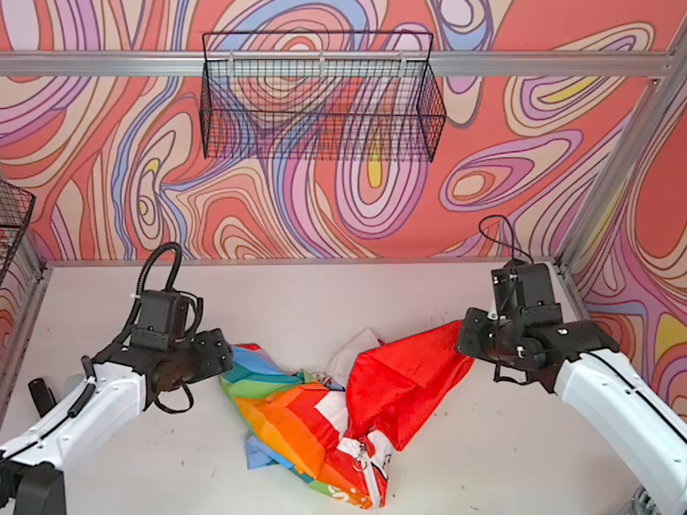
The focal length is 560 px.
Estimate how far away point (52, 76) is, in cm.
94.7
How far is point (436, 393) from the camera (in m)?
0.853
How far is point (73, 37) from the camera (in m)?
0.895
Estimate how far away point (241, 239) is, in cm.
122.4
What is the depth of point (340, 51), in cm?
92.0
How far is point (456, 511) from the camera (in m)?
0.888
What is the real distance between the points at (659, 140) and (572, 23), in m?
0.268
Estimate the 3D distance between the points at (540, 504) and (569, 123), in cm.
67.6
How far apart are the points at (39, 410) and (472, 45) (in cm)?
95.3
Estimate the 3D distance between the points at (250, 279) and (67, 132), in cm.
47.8
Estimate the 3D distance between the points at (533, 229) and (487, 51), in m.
0.438
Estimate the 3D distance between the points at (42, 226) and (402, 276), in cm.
77.9
